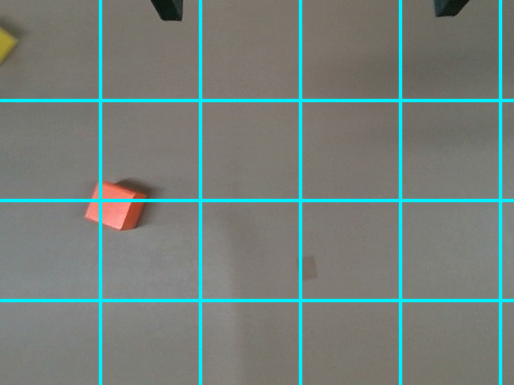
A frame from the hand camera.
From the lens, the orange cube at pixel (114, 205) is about 0.52 meters away.
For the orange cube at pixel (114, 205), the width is 0.06 meters.
